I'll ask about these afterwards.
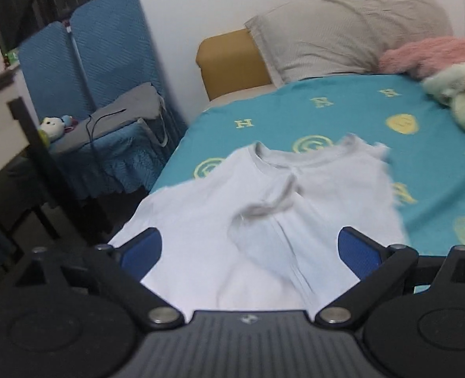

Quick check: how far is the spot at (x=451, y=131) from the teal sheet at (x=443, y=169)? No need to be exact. 14 cm
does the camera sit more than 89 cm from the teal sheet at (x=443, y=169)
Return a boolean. False
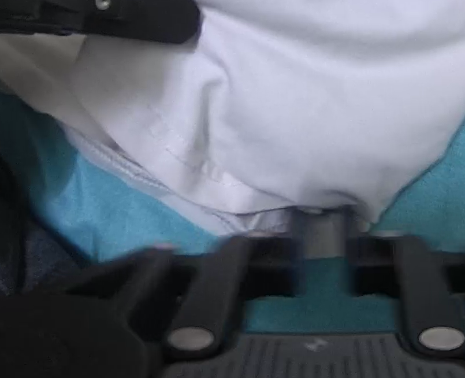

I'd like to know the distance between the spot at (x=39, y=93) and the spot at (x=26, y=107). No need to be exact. 4 cm
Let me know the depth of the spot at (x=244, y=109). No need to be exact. 17 cm
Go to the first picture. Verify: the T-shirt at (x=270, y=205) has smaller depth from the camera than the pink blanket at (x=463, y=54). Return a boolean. True
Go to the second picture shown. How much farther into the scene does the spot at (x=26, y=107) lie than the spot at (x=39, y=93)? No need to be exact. 3 cm
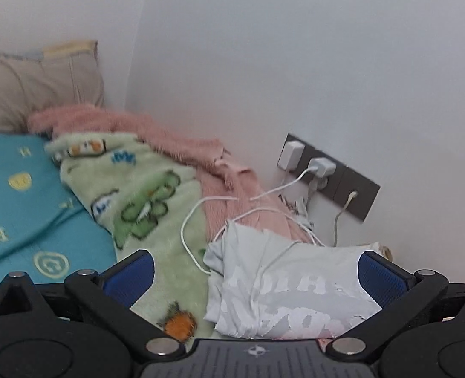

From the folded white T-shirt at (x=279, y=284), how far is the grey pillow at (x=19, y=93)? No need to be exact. 105 cm
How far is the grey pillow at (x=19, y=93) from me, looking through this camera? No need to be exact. 90 cm
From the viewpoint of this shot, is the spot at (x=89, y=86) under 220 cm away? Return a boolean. True
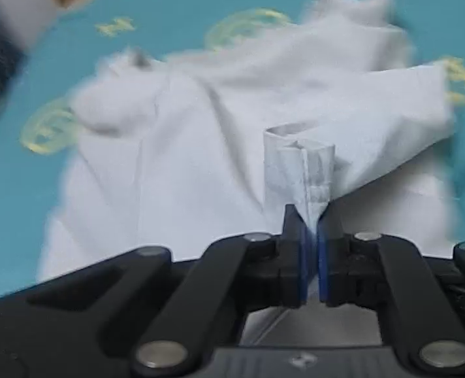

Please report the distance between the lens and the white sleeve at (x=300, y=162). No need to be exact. 14 cm
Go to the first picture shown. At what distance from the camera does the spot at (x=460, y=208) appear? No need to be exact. 33 cm
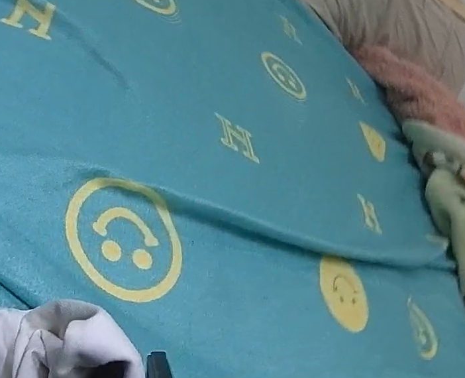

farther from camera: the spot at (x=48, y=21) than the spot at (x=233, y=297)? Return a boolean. True
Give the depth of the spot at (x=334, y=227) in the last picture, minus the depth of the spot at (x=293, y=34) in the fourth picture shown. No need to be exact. 14 cm
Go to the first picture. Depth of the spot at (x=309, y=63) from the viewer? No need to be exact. 77 cm
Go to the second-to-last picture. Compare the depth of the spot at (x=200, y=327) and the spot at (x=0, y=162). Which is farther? The spot at (x=0, y=162)
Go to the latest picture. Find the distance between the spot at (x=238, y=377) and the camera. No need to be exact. 27 cm
